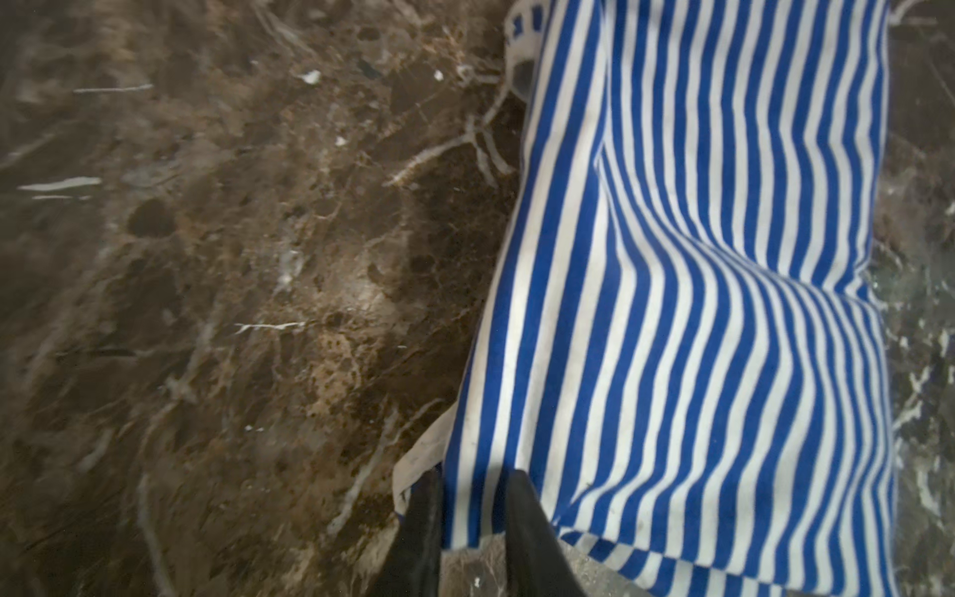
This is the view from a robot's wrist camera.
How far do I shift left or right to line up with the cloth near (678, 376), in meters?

right 0.072 meters

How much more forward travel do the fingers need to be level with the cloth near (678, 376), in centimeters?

roughly 3.1 centimeters

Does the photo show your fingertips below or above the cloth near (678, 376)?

below

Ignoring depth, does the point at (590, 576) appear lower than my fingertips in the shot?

yes

